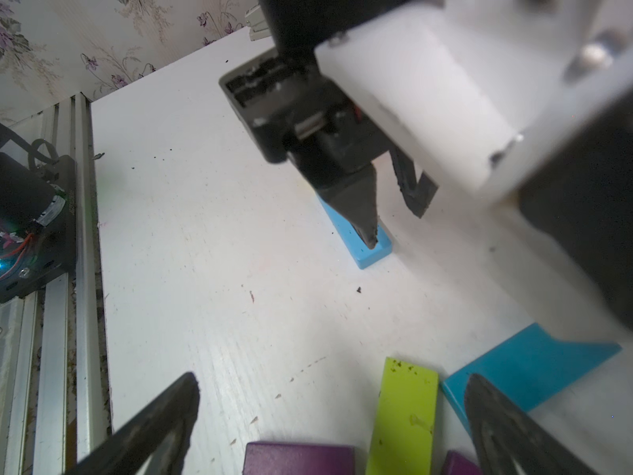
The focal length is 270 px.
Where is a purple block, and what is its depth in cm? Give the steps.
Location: (271, 457)
Opposite edges: (245, 458), (354, 458)
Apparent span = 354 - 245 = 109 px
Actual span ≈ 5.9 cm
Distance = focal length × actual span / apparent span = 270 × 5.9 / 109 = 14.6 cm
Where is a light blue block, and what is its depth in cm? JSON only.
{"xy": [532, 365], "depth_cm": 14.4}
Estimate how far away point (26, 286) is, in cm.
24.9
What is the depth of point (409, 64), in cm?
6.1
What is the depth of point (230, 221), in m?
0.254
